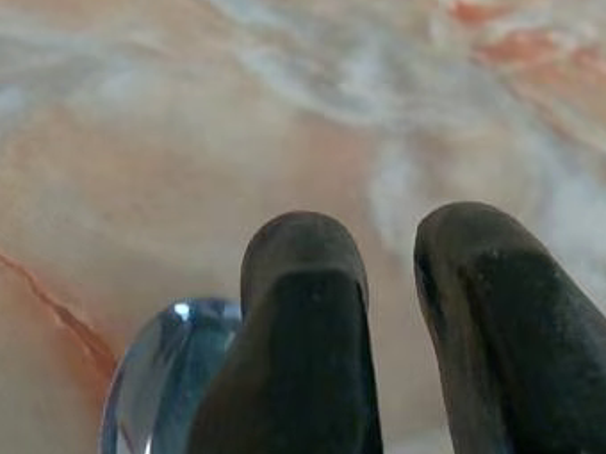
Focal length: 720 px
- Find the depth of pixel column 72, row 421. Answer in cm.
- 13.9 cm.
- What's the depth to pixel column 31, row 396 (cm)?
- 14.1 cm.
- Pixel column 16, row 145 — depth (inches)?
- 7.1 in.
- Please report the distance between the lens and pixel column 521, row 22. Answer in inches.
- 9.4 in.
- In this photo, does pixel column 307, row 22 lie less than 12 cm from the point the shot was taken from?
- No.
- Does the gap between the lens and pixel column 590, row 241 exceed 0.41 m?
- No.
